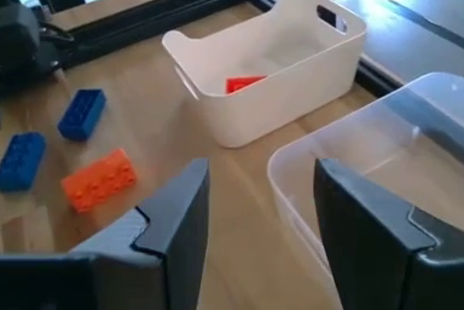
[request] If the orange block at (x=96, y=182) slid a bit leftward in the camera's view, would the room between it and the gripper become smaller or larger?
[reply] Larger.
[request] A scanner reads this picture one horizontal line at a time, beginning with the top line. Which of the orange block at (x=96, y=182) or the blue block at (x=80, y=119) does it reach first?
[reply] The blue block.
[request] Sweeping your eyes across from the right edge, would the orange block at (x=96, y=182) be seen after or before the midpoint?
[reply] After.
